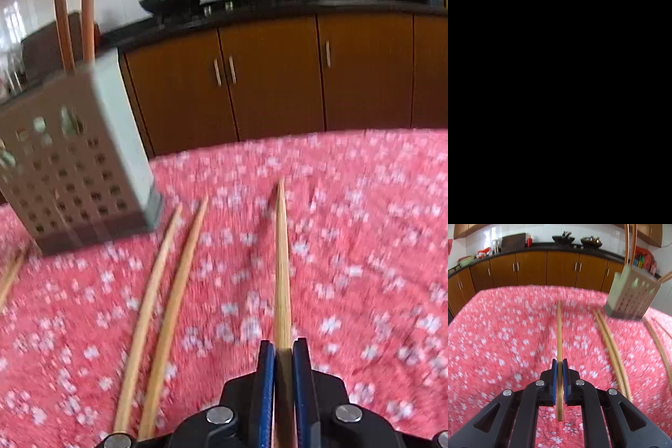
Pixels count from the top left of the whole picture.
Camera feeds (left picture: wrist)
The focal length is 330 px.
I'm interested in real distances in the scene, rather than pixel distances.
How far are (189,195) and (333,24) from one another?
1218mm

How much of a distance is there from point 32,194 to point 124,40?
1509 mm

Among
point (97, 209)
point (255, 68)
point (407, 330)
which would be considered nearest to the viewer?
point (407, 330)

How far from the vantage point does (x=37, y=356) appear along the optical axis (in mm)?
200

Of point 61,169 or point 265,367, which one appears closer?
point 265,367

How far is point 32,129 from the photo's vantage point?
21.8cm

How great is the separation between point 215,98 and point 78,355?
130.8 cm

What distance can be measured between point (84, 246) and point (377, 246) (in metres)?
0.25

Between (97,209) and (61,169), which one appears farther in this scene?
(97,209)

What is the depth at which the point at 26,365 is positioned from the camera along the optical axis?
196 millimetres

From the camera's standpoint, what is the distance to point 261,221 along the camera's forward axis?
26.0 centimetres

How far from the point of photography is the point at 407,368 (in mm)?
136

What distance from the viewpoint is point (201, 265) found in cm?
23.5

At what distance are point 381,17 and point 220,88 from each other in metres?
0.75

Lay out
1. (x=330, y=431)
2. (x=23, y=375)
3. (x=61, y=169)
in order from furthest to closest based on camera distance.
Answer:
(x=61, y=169), (x=23, y=375), (x=330, y=431)

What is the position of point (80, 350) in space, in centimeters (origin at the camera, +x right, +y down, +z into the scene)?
(-9.9, 8.0, 19.7)

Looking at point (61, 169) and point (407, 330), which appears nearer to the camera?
point (407, 330)

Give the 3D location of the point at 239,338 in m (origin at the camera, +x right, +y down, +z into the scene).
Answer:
(0.007, 0.064, 0.178)

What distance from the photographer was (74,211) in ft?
0.88

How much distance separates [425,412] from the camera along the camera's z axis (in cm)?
11.5

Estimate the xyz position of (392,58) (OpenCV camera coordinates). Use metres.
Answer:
(0.682, -0.750, 1.182)

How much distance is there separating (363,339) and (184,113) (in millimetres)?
1370

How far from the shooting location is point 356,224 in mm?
233
